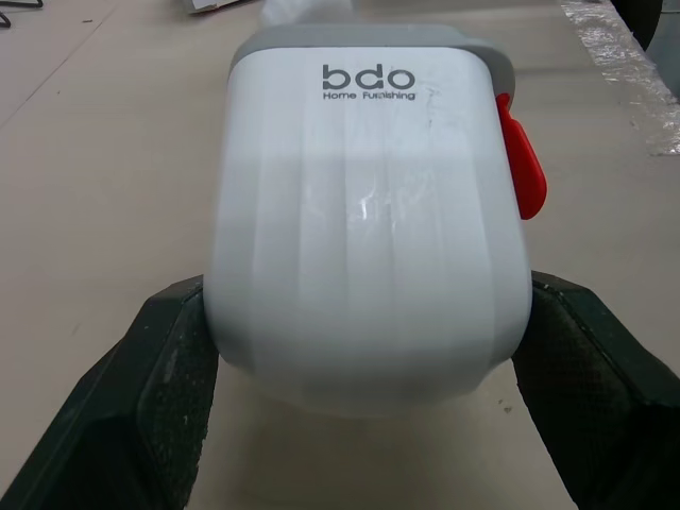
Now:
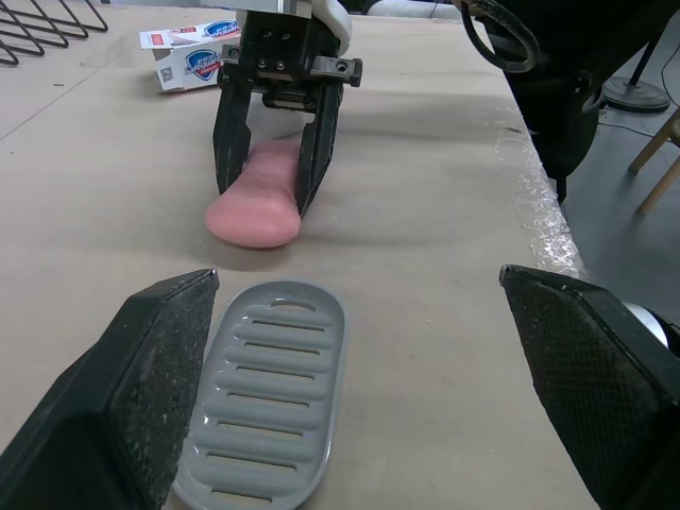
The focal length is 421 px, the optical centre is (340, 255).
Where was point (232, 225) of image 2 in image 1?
hidden
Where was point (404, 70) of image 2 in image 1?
out of view
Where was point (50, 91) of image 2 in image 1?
[80, 28]
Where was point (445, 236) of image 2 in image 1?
[533, 122]
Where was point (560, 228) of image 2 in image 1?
[665, 100]
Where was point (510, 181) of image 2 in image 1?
[597, 57]
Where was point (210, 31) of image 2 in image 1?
out of view
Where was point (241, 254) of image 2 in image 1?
hidden
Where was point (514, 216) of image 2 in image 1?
[609, 93]
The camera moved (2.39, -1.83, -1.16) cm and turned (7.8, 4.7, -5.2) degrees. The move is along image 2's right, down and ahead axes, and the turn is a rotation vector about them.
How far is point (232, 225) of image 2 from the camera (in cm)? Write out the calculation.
Match in image 1: hidden, so can't triangulate
Depth by eye ≈ 20.0 cm
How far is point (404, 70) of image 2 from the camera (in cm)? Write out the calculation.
Match in image 1: out of view, so can't triangulate
Depth by eye ≈ 40.5 cm
